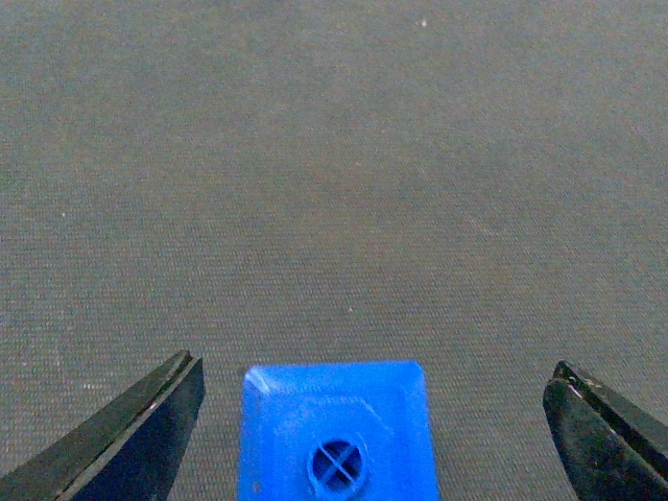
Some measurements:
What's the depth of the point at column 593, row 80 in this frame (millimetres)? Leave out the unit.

260

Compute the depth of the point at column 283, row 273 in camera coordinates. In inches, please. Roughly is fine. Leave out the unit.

7

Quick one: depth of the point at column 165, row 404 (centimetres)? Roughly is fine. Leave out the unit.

8

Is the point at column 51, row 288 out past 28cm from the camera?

No

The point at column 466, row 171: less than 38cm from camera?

Yes

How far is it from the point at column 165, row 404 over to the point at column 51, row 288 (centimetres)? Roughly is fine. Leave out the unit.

14

